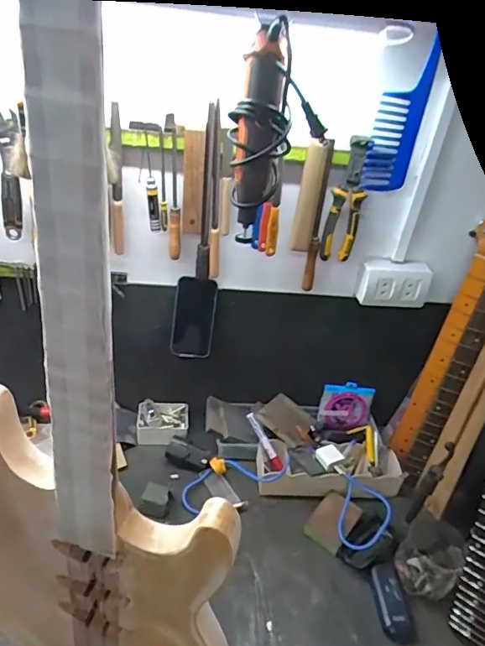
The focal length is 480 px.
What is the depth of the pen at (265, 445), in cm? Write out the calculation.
Edges: (250, 412), (280, 471)
True size across the view: about 13.0 cm
Apparent size = sqrt((280 - 250)^2 + (471 - 412)^2) = 66 px
Distance from the camera = focal length * true size / apparent size = 480 * 13.0 / 66 = 94.5 cm
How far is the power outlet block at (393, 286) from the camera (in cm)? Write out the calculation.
Edges: (356, 281), (430, 286)
True size across the view: about 13.6 cm
Apparent size = sqrt((430 - 356)^2 + (286 - 281)^2) = 74 px
Distance from the camera = focal length * true size / apparent size = 480 * 13.6 / 74 = 88.2 cm
